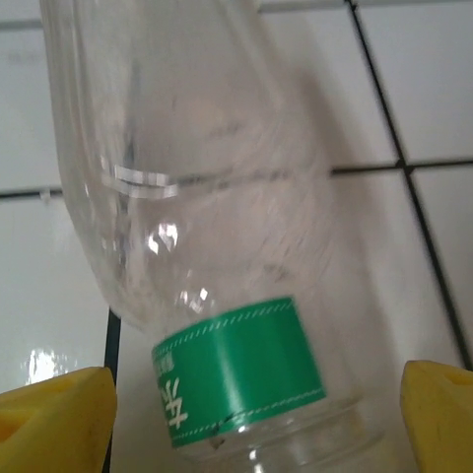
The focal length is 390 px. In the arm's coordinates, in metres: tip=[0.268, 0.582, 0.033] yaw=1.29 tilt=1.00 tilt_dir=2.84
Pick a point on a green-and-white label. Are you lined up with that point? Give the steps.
Green-and-white label: pixel (239, 369)
Where the gripper would land, going straight down: (255, 384)
Error right in the image ≈ -0.003 m
Error up in the image ≈ -0.003 m
Image right, in the arm's axes = (cos(yaw), sin(yaw)) = (cos(1.29), sin(1.29)) = (0.277, 0.961)
Image up, in the arm's axes = (-sin(yaw), cos(yaw)) = (-0.961, 0.277)
Move = error right × image right + error up × image up = -0.003 × (0.277, 0.961) + (-0.003) × (-0.961, 0.277) = (0.002, -0.004) m
New position = tip + move = (0.268, 0.582) + (0.002, -0.004) = (0.270, 0.578) m
Distance to move = √(0.002² + (-0.004)²) = 0.004 m
Lined up (within 0.02 m)? 0.004 < 0.02, so yes
